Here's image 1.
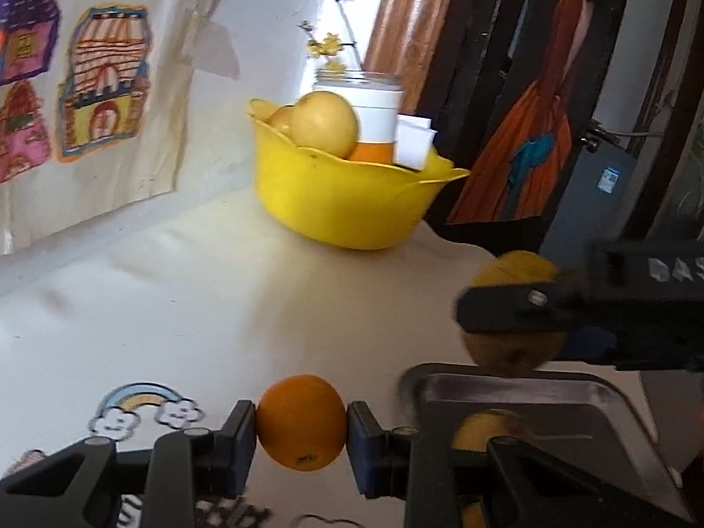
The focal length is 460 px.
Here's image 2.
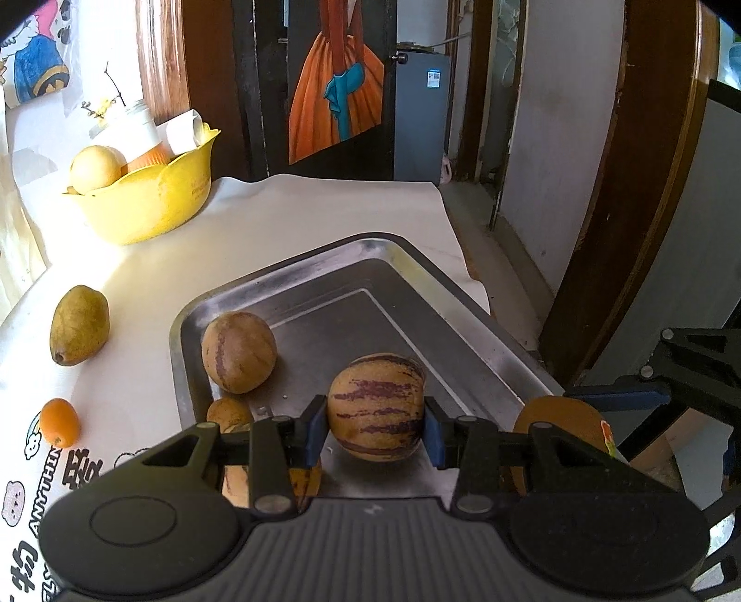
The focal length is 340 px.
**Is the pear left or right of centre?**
Left.

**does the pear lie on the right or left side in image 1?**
Right.

